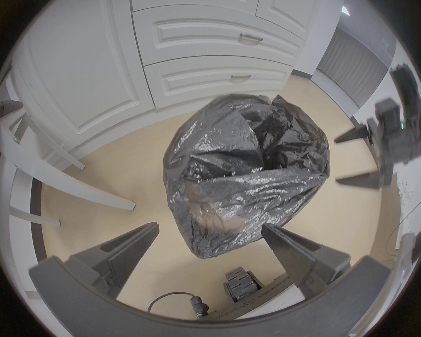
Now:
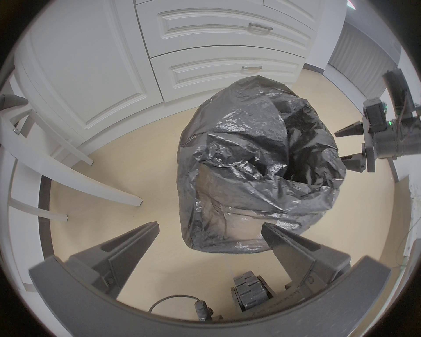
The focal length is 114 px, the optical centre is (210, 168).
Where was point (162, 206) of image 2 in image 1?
[155, 209]
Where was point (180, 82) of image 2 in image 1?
[172, 90]
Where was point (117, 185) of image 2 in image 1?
[110, 190]
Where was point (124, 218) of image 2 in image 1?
[118, 222]
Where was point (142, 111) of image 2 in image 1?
[134, 117]
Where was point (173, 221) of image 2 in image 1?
[166, 224]
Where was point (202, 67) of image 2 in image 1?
[192, 76]
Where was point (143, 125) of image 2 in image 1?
[134, 130]
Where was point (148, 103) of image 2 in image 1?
[140, 109]
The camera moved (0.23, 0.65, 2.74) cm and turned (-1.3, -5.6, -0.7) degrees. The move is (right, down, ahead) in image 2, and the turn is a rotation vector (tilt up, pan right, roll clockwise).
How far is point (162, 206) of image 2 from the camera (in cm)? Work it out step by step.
Same point in image 1: (155, 209)
Lens distortion: too large to triangulate
Depth: about 32.9 cm
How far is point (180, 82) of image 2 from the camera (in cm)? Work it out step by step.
Same point in image 1: (172, 90)
Lens distortion: too large to triangulate
Depth: about 35.5 cm
